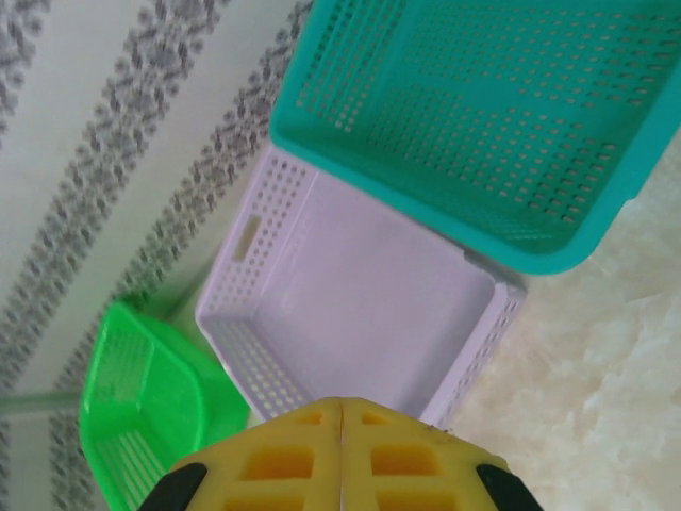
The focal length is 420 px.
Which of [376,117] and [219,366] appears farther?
[219,366]

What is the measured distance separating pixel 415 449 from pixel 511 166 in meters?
0.354

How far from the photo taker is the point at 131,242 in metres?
0.632

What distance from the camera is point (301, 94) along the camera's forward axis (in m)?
0.456

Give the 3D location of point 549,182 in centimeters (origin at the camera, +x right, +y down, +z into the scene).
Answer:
(17.6, -6.5, 35.1)

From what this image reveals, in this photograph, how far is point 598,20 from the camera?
1.119ft

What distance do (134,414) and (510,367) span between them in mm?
699

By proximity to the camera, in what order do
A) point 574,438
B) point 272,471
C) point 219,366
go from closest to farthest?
point 272,471
point 574,438
point 219,366

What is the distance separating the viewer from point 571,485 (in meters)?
0.312

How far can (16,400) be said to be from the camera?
0.808 metres

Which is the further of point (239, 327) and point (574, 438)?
point (239, 327)

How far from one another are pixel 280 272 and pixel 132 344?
37.6 cm

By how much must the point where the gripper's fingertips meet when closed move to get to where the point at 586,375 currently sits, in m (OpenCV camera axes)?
(0.187, 0.052, 0.222)

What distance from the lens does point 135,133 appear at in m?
0.502

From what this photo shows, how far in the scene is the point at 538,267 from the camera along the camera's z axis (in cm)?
25.1

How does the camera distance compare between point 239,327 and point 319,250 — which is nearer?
point 319,250

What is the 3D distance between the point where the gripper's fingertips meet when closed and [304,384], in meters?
0.432

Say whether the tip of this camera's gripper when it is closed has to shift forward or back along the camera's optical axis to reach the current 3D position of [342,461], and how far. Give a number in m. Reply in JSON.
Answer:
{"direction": "back", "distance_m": 0.028}

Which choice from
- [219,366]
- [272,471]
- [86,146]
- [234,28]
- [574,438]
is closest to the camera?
[272,471]

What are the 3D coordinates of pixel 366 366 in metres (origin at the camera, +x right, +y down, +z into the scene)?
(0.028, 0.115, 0.453)

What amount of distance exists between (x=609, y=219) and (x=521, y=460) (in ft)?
0.703

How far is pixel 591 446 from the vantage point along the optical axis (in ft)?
1.009

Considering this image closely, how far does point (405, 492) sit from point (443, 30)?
1.595 ft

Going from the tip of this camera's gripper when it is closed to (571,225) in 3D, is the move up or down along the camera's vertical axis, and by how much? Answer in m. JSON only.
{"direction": "up", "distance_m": 0.063}

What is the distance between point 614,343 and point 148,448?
2.357ft

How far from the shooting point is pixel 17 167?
1.561 feet

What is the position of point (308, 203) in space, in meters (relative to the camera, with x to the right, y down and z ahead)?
(-0.043, -0.074, 0.552)
